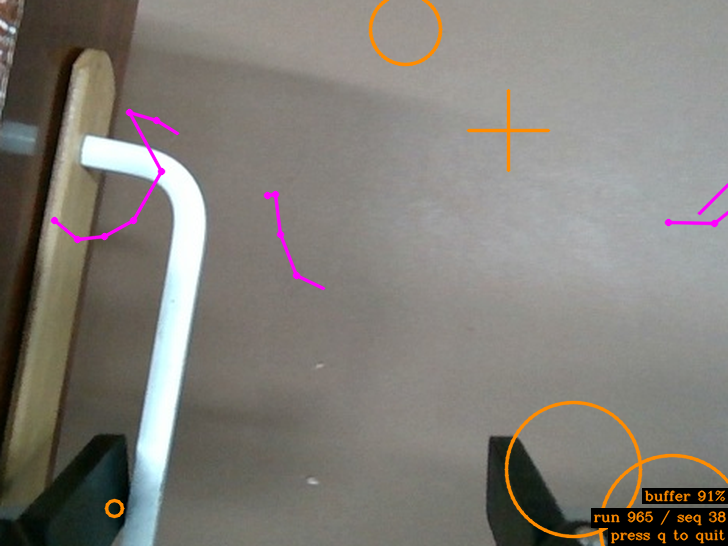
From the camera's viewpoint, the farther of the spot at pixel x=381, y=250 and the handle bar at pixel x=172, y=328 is the spot at pixel x=381, y=250.
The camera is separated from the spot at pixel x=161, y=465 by 139 millimeters.
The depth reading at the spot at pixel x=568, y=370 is 308 millimeters.
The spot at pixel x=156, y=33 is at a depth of 280 millimeters.
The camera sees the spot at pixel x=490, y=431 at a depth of 304 millimeters.
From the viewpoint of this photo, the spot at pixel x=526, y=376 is 305 millimeters away.
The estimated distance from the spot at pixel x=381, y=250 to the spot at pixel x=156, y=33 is 150 millimeters.
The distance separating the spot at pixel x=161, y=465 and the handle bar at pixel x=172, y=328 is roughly 33 millimeters.
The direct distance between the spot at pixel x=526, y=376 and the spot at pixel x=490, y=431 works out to 32 millimeters.
